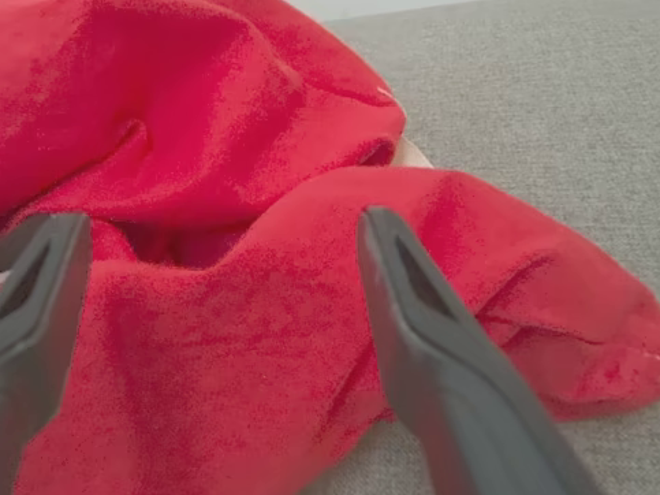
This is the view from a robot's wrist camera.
- more distant of point (234, 313) / point (133, 190): point (133, 190)
- camera range gap point (422, 141) over point (245, 115): 79 mm
- point (536, 324) distance to camera: 151 mm
- estimated depth of point (432, 59): 311 mm
